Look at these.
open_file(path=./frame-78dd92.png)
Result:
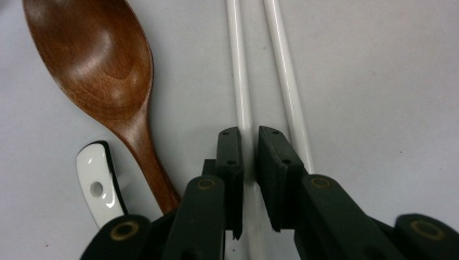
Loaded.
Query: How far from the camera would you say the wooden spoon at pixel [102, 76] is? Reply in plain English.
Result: That's 9.9 cm.
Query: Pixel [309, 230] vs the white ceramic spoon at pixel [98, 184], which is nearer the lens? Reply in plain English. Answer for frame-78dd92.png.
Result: That would be pixel [309, 230].
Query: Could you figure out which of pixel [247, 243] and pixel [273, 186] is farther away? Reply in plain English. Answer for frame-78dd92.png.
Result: pixel [247, 243]
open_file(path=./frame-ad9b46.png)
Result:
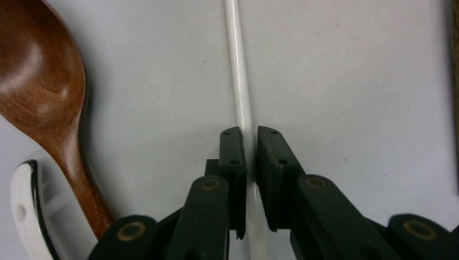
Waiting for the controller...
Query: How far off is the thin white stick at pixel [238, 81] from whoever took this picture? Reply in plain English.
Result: That's 11.0 cm.
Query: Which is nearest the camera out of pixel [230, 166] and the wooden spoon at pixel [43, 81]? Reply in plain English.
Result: Pixel [230, 166] is closer to the camera.
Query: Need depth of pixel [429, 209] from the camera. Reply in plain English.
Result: 11.8 cm.
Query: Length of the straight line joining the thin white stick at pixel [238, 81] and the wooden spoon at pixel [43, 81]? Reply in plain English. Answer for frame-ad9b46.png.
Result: My estimate is 8.2 cm.
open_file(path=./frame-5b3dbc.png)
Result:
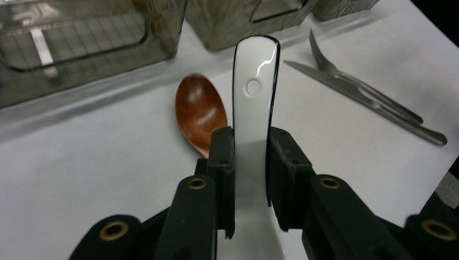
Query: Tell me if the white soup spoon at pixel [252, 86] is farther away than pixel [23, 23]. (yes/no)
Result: No.
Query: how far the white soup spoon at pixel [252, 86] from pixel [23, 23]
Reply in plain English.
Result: Around 12.1 cm.
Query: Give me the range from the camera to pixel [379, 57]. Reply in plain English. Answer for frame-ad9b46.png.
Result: I'd estimate 11.4 cm.
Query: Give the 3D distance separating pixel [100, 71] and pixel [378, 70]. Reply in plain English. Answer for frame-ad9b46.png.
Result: Around 13.2 cm, point to point.
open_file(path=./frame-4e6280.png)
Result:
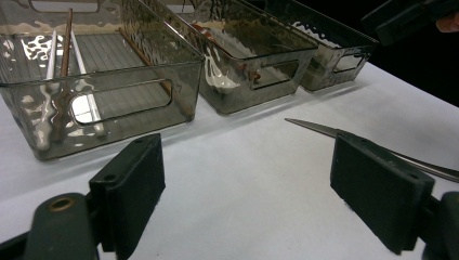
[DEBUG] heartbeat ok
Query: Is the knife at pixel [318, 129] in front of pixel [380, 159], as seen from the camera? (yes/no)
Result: No.
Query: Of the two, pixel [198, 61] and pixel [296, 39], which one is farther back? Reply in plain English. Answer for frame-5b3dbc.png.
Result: Pixel [296, 39] is deeper.
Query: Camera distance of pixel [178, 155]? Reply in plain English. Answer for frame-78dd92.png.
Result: That's 11.0 cm.
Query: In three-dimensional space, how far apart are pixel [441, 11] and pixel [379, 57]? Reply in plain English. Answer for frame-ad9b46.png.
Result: It's about 3.9 cm.
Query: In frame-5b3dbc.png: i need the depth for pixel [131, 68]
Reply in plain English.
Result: 19.4 cm from the camera.
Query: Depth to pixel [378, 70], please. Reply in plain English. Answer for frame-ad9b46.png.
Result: Pixel [378, 70] sits about 11.4 cm away.
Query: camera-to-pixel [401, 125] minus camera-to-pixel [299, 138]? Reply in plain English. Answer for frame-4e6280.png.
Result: 7.6 cm.
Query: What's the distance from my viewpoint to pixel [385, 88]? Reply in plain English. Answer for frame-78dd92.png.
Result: The camera is 11.2 cm from pixel [385, 88].
